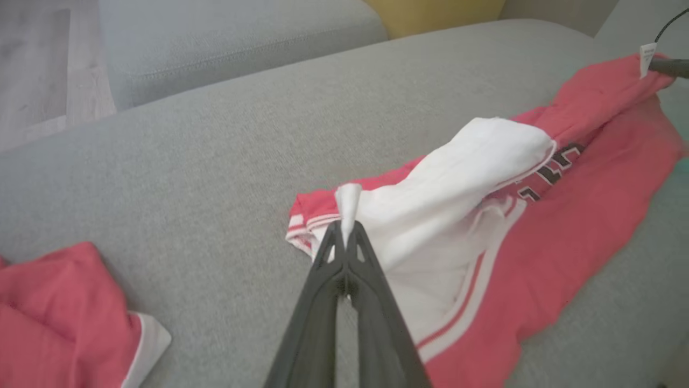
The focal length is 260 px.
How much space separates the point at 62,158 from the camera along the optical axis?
0.243 m

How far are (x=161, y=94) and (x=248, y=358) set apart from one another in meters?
0.448

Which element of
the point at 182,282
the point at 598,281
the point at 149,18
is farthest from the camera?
the point at 149,18

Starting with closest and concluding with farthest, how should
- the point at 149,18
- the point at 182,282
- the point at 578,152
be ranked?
the point at 182,282 < the point at 578,152 < the point at 149,18

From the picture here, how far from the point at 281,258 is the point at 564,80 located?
425 mm

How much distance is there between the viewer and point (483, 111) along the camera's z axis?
0.930 feet

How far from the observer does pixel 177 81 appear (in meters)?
0.417

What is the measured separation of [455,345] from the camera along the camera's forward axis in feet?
0.492

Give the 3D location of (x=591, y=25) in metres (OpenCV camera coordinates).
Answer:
(0.645, -0.472, 0.645)

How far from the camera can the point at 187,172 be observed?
22.5cm

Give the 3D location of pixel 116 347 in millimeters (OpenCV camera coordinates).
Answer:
(-120, 75, 132)

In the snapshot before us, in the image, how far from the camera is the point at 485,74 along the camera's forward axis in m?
0.331

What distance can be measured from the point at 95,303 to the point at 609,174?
407 mm

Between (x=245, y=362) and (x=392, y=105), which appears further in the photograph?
(x=392, y=105)

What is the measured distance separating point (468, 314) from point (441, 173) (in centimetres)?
8.9

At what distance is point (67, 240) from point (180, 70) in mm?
339

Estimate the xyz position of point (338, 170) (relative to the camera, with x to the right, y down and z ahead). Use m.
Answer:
(-0.006, -0.031, 0.228)

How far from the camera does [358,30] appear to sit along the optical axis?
53.9cm

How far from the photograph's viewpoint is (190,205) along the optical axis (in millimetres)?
206

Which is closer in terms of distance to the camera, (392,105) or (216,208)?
(216,208)

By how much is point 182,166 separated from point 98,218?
0.074 m

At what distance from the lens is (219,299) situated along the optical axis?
0.167 m

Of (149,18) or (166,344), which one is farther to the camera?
(149,18)
